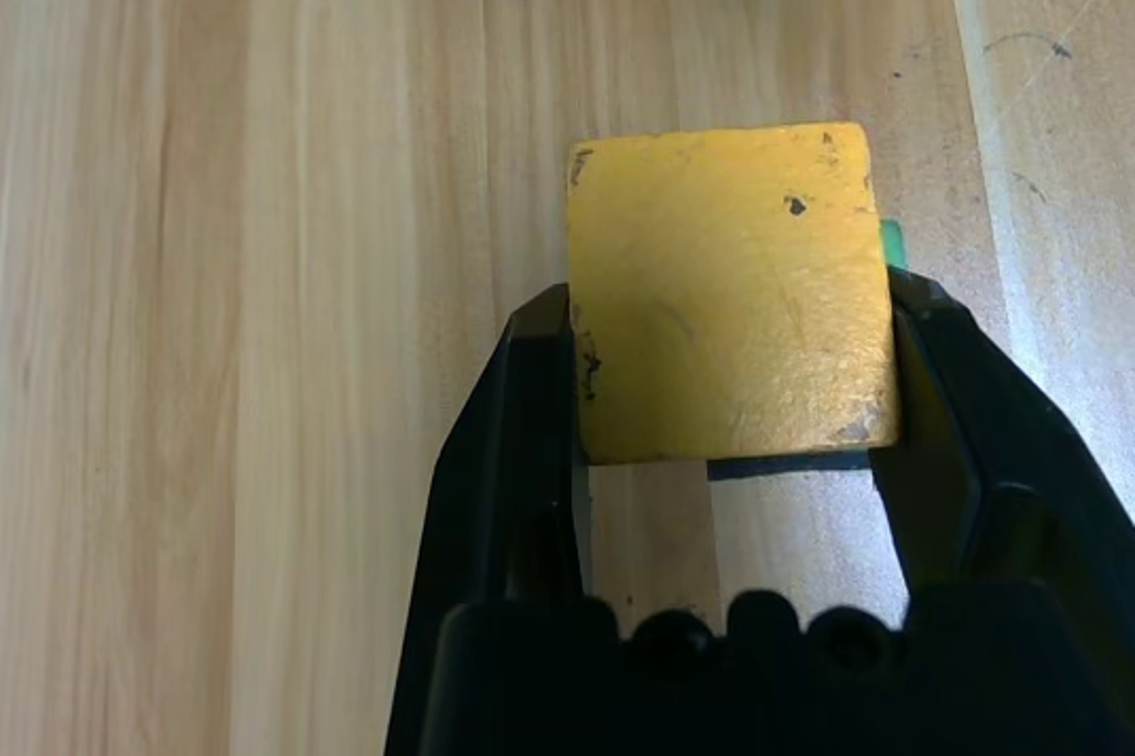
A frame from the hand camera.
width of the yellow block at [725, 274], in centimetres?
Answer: approximately 3.8 cm
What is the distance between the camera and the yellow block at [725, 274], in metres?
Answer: approximately 0.102 m
